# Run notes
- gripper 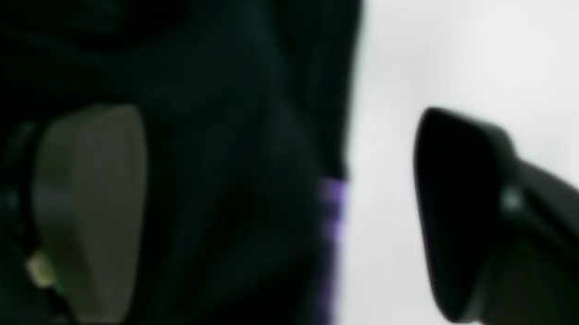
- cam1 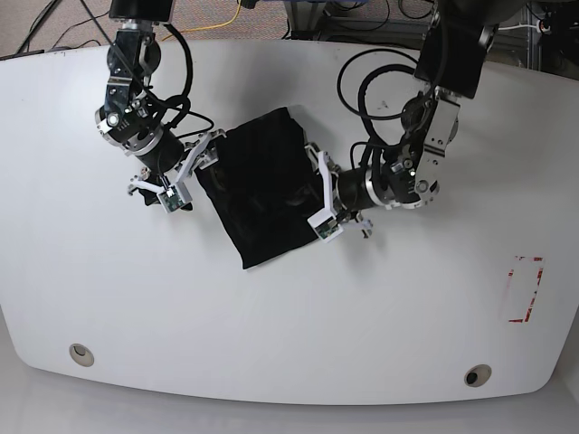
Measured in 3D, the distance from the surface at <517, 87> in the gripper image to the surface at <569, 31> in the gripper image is 4.1 cm.
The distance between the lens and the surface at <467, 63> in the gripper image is 22.9 cm.
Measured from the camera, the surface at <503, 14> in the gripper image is 23.8 cm away.
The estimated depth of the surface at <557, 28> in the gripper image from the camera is 23.8 cm.
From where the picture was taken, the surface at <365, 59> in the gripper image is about 22.5 cm away.
